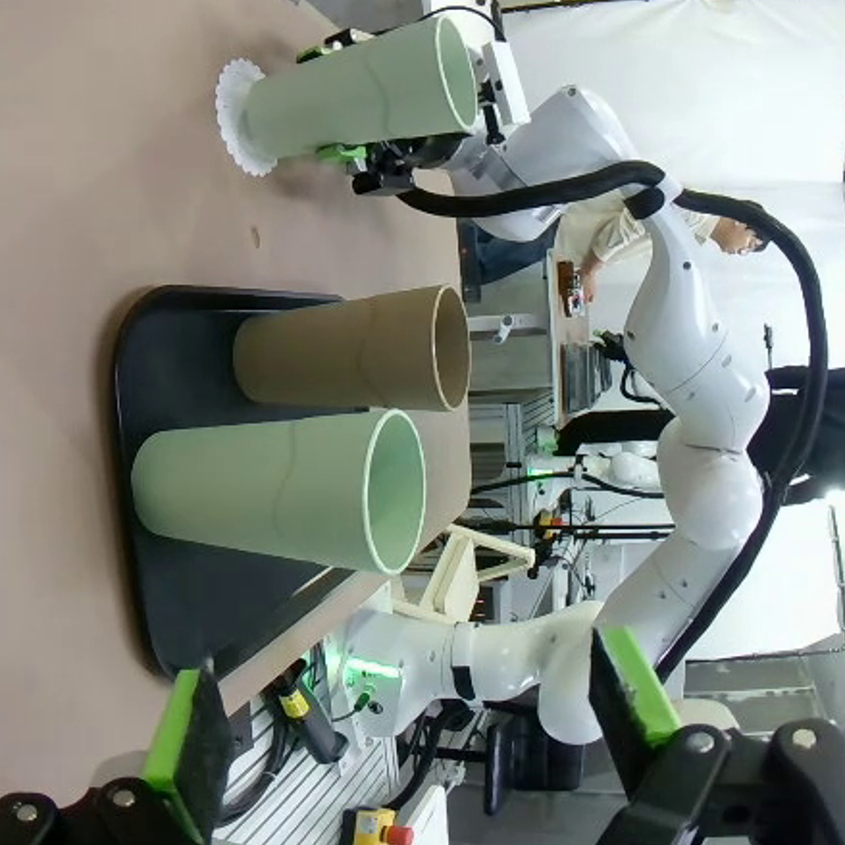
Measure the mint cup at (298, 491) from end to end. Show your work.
Actual size ≈ 16.4 cm
Edge pixels: (133, 491), (424, 491)
Size in pixels = 424 - 133 = 291 px
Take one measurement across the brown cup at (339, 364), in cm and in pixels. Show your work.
Actual size ≈ 16.4 cm
Edge pixels: (239, 382), (468, 343)
Size in pixels = √((468 - 239)² + (382 - 343)²) = 232 px
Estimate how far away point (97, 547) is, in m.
0.354
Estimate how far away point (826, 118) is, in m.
2.589
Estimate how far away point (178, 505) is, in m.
0.356
